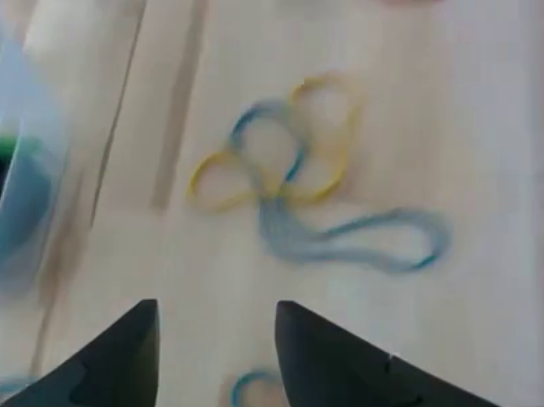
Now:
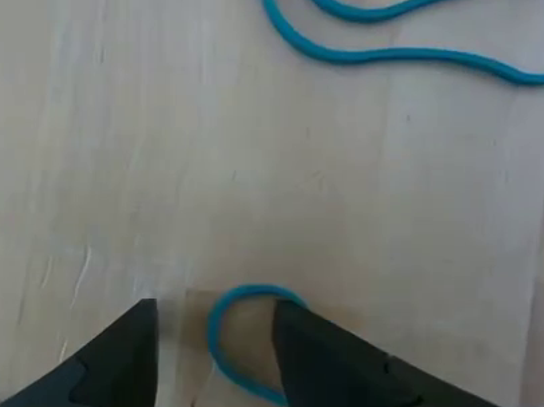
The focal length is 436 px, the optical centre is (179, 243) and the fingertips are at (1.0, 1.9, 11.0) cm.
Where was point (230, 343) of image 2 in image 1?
[245, 406]
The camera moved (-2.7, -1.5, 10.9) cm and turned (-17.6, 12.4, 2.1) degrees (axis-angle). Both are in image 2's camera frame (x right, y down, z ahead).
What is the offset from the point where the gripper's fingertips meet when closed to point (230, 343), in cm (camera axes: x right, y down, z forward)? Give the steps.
Same point in image 1: (245, 406)
Lens distortion: small
Without the rotation = (245, 406) rotated by (17.6, -12.4, -2.1) degrees = (151, 263)
Shift in y = 263 - 343 = -80 px
Pixels from centre = 263 - 243 = 20 px
Depth = (focal length × move down - pixels from centre × move ahead) / shift = (436 × (-1.5) - 20 × 10.9) / (-80) = (-654 - 218) / (-80) = -872 / (-80) = 10.9 cm
Right of the camera = (x - centre x) × depth / focal length = (230 - 179) × 10.9 / 436 = 1.3 cm
Down from the camera = (y - centre y) × depth / focal length = (343 - 243) × 10.9 / 436 = 2.5 cm
From the fingertips = (right, down, depth) - fingertips = (1.3, 2.5, 10.9) - (1.0, 1.9, 11.0) = (0.3, 0.6, -0.1) cm
Would the fingertips close on that exact spot? yes
